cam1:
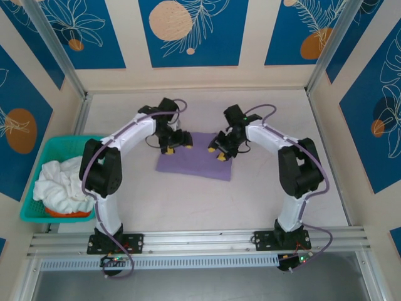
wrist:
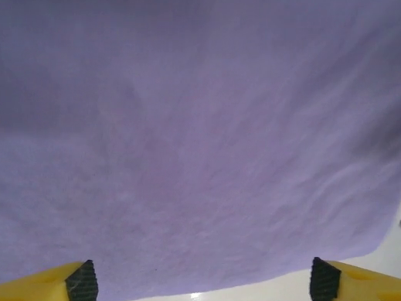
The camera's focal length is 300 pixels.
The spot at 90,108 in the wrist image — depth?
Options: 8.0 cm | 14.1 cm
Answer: 14.1 cm
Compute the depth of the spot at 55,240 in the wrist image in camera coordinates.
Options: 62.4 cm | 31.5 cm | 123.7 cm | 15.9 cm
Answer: 15.9 cm
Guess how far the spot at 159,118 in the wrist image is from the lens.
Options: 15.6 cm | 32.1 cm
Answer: 15.6 cm
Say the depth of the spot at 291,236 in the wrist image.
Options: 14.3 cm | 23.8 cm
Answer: 23.8 cm
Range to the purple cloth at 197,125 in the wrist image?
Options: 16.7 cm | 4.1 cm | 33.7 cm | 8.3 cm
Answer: 16.7 cm
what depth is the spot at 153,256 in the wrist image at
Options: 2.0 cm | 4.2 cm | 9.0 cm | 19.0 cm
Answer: 19.0 cm
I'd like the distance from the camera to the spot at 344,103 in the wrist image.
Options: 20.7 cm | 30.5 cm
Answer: 20.7 cm
